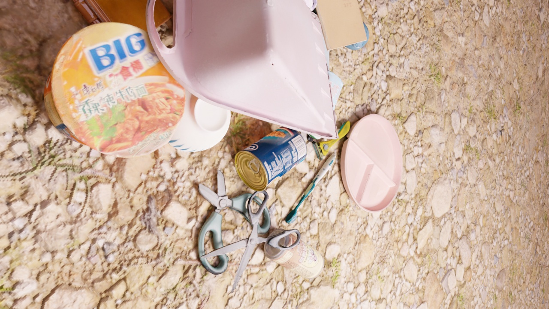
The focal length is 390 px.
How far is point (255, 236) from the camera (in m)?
0.641
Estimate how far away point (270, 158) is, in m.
0.644
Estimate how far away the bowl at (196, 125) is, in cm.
59.0
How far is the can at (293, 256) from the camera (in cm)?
72.9
